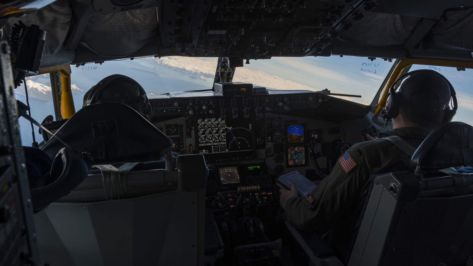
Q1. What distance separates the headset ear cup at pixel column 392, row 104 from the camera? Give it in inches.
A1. 42.3 in.

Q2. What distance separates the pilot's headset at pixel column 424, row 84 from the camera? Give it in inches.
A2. 40.2 in.

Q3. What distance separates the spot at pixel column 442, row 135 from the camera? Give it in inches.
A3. 33.4 in.

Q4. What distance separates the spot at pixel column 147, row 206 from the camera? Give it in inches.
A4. 29.7 in.

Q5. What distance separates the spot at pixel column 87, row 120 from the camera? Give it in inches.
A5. 30.4 in.

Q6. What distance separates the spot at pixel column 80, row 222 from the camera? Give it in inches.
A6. 29.3 in.

